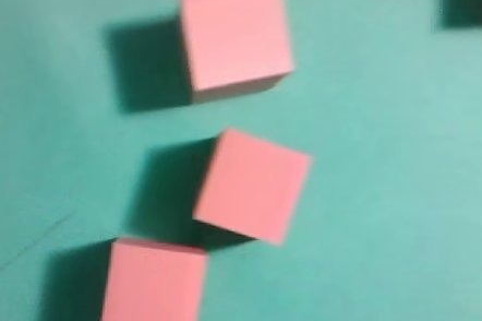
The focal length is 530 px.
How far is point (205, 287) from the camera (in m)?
0.203
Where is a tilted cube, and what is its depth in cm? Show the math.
Position in the image: (252, 185)
Edges: (236, 232), (267, 140)
Apparent size = sqrt((267 - 236)^2 + (232 - 140)^2) = 97 px
Actual size: about 3.1 cm
Distance from the camera = focal length * actual size / apparent size = 530 * 3.1 / 97 = 16.9 cm
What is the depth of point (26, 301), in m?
0.196
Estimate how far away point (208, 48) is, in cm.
16.5
